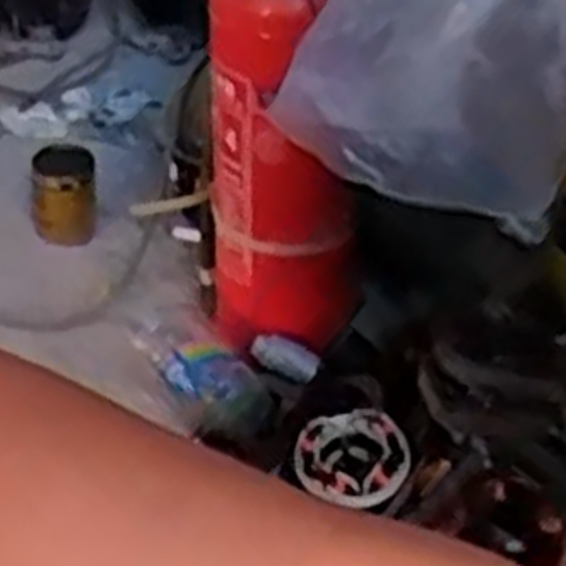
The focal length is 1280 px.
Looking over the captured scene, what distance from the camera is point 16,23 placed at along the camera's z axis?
1.576 meters

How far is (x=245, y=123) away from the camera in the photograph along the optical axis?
3.243 ft

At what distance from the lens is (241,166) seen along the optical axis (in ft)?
3.307

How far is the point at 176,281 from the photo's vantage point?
1.239 meters

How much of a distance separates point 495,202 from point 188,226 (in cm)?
70.0

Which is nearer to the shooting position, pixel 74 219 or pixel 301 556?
pixel 301 556

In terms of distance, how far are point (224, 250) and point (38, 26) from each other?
620 millimetres

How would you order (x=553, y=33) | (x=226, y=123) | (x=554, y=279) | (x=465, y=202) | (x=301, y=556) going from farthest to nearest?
1. (x=554, y=279)
2. (x=226, y=123)
3. (x=465, y=202)
4. (x=553, y=33)
5. (x=301, y=556)

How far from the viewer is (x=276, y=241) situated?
1019 mm

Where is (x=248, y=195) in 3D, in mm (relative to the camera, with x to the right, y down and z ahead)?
(-27, -69, 1017)

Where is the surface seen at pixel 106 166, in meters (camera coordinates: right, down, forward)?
(-0.193, -0.128, 1.398)

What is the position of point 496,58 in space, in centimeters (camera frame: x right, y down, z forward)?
(9.4, -9.9, 57.5)

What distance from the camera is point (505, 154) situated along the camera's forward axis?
0.634 metres

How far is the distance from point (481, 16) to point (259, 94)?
43.9 cm

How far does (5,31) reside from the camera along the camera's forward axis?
1567mm

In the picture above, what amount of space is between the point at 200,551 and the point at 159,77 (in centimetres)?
134.1

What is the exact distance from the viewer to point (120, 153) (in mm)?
1408

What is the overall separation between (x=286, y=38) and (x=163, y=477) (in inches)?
26.60

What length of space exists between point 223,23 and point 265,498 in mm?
748

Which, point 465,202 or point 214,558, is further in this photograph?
point 465,202

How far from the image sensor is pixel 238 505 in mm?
276

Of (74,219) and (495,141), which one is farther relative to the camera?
(74,219)

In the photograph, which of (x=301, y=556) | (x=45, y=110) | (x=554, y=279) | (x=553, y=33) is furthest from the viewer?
(x=45, y=110)
